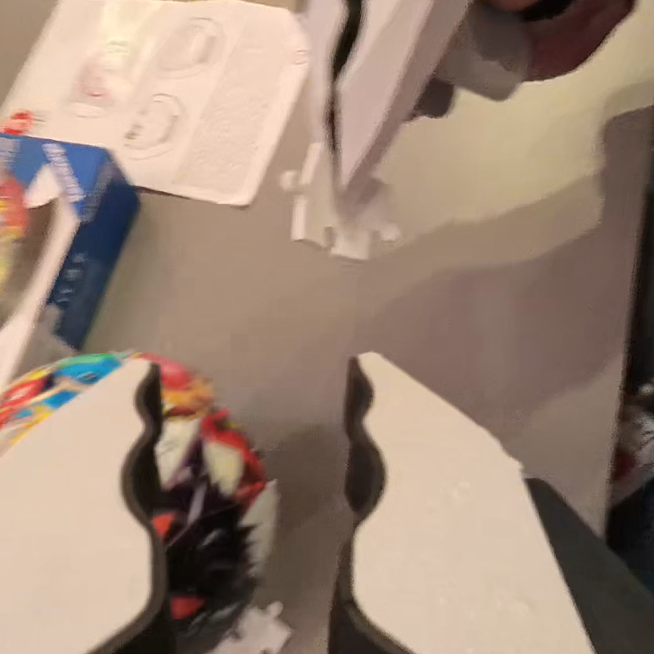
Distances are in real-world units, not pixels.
The spot at 91,53 and the spot at 313,271 sit about 9.8 inches from each other.
Of the spot at 550,440 and the spot at 125,407, the more remote from the camera is the spot at 550,440.
The depth of the spot at 439,88 is 9.0 inches.
The spot at 478,37 is at a depth of 7.8 inches.
The spot at 91,53 has a depth from the camera of 17.6 inches.
